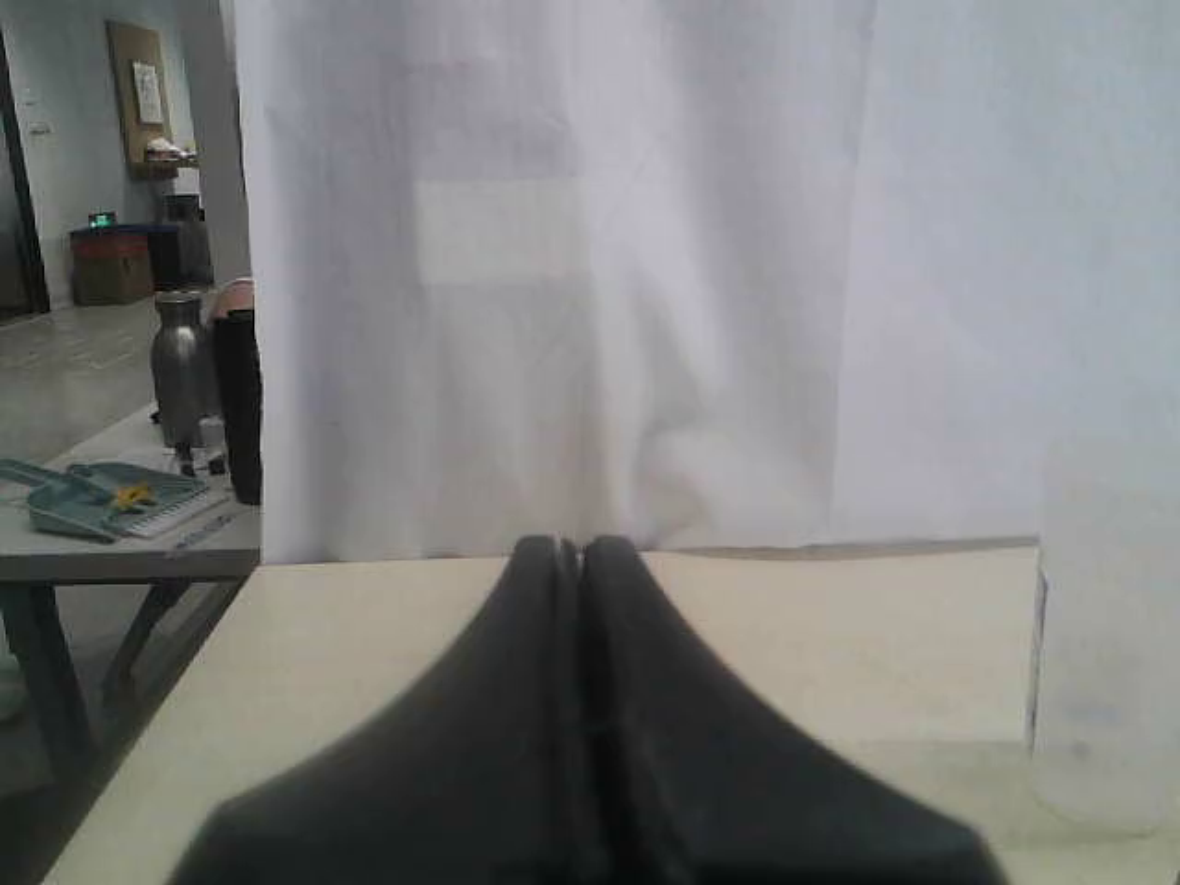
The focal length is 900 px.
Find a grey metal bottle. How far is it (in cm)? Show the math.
Pixel: (181, 354)
Edges: (173, 294), (191, 443)
Size in pixels = √((191 - 173)² + (443 - 294)²) = 150 px
Real size ≈ 17.0 cm
Distance = focal length · real size / size in pixels = 900 · 17.0 / 150 = 102.0 cm
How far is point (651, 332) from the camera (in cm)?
66.9
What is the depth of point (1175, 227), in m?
0.658
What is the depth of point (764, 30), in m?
0.617
